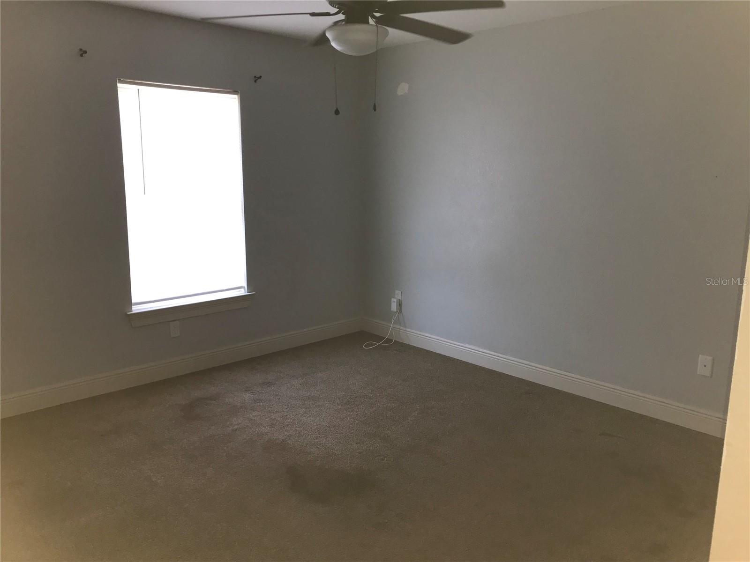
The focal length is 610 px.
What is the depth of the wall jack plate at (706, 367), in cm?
349.5
